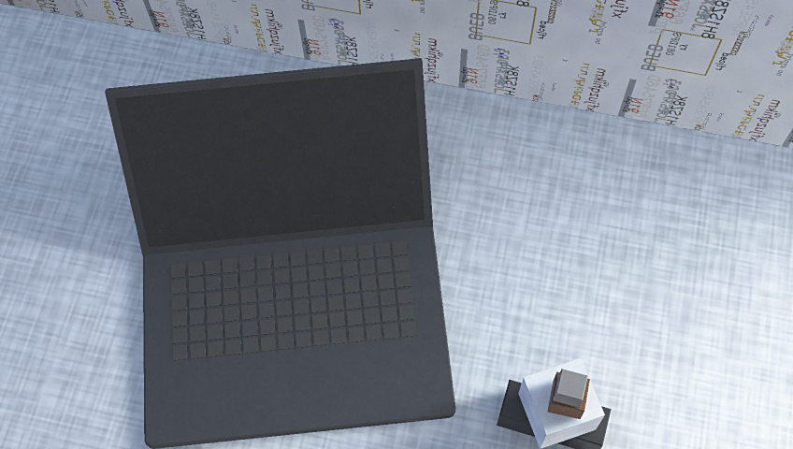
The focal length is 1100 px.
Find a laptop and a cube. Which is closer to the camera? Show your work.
Laptop: at (285, 253), depth ≈ 122.4 cm
Cube: at (570, 387), depth ≈ 100.3 cm
Depths: 100.3 < 122.4
Answer: cube
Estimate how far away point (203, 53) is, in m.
1.35
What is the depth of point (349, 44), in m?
1.45
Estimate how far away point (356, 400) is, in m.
1.15
